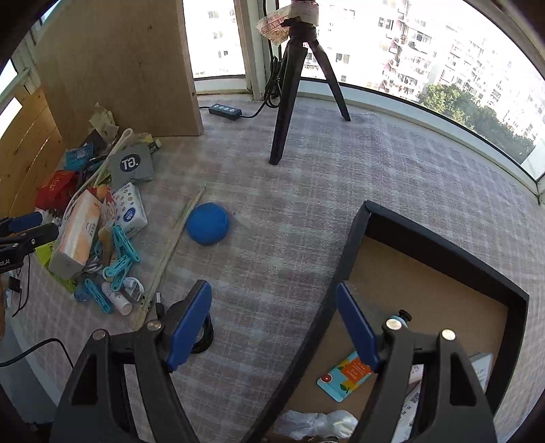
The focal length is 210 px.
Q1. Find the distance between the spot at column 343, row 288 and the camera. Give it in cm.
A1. 10.3 cm

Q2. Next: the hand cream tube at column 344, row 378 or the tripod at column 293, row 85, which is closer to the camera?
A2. The hand cream tube

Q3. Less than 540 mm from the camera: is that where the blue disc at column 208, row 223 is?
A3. Yes

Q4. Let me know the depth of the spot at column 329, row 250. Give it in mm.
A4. 221 mm

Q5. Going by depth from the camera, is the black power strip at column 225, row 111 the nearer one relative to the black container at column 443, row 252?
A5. No

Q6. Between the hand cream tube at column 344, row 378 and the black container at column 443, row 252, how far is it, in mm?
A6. 166 mm

